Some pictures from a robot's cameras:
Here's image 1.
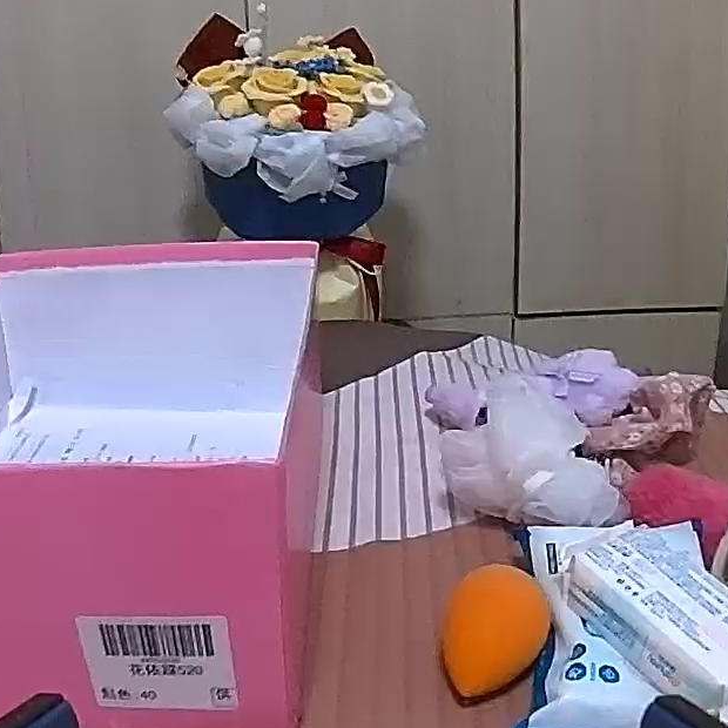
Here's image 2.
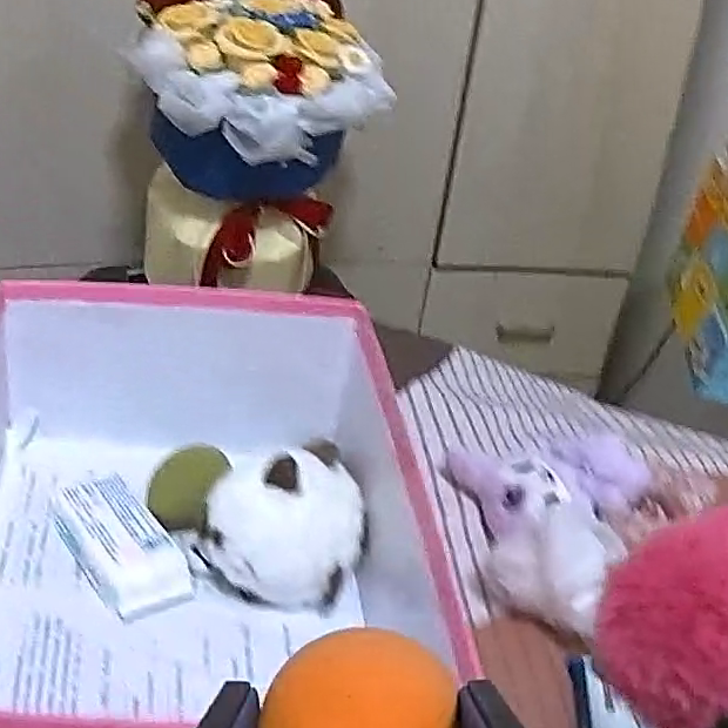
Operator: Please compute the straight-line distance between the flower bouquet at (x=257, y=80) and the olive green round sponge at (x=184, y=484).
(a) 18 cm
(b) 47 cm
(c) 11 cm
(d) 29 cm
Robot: b
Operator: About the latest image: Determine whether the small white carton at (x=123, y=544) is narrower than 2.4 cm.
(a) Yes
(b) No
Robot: b
